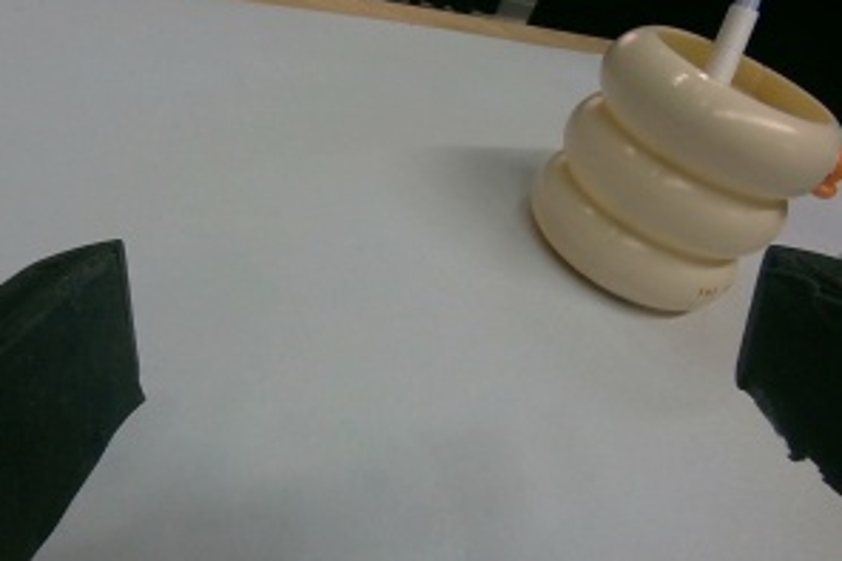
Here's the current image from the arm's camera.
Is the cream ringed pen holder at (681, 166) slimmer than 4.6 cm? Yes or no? No
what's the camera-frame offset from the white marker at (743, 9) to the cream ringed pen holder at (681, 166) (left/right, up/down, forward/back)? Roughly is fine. 4 cm to the left / 7 cm down / 3 cm back
